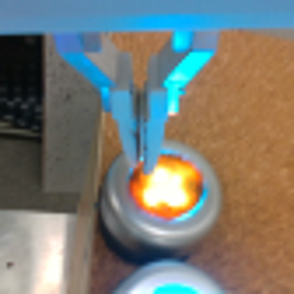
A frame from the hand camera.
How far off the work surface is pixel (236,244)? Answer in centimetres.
It's 0.0 centimetres up.
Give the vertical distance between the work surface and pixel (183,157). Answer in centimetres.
It's 4.2 centimetres up.
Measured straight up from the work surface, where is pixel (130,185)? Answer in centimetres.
Its height is 3.9 centimetres.
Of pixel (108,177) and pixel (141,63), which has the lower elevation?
It's pixel (141,63).
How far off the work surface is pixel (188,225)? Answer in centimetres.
Its height is 3.7 centimetres.
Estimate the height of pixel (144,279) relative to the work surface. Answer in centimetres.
Its height is 4.1 centimetres.
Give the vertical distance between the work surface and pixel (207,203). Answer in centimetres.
Its height is 3.8 centimetres.
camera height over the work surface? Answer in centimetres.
The camera is at 20.8 centimetres.
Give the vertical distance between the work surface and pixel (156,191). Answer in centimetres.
It's 4.2 centimetres up.
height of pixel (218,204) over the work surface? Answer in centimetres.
It's 3.6 centimetres up.
